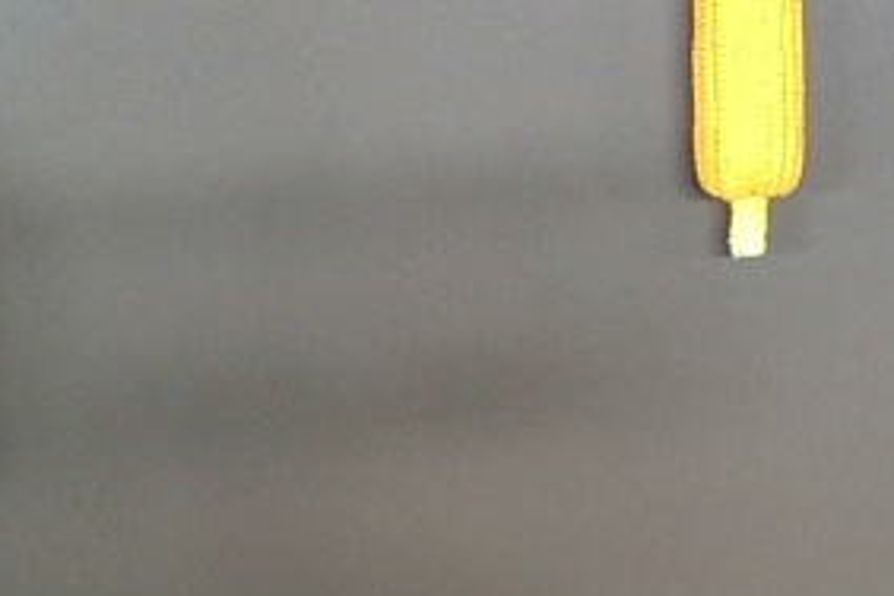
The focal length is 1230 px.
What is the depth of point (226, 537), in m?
0.65
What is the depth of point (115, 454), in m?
0.64
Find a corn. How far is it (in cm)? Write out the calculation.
Location: (746, 49)
Opposite edges: (695, 22), (800, 22)
Size in pixels = 800 − 695 = 105 px
Actual size ≈ 4.6 cm
Depth = focal length × actual size ÷ size in pixels = 1230 × 4.6 ÷ 105 = 53.9 cm
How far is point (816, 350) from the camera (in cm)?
61.3
